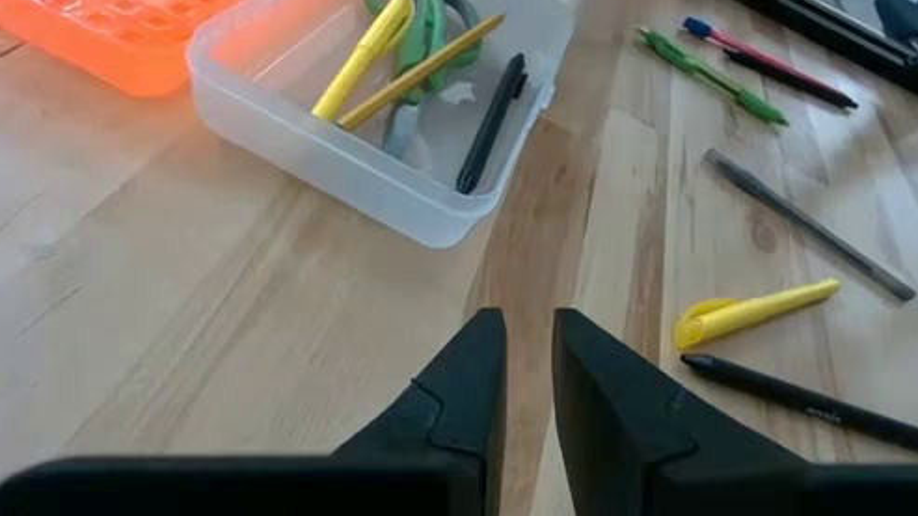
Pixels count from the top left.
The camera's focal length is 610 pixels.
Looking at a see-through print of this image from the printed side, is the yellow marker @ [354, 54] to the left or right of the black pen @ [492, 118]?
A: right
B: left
B
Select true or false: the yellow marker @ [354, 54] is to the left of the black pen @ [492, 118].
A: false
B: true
B
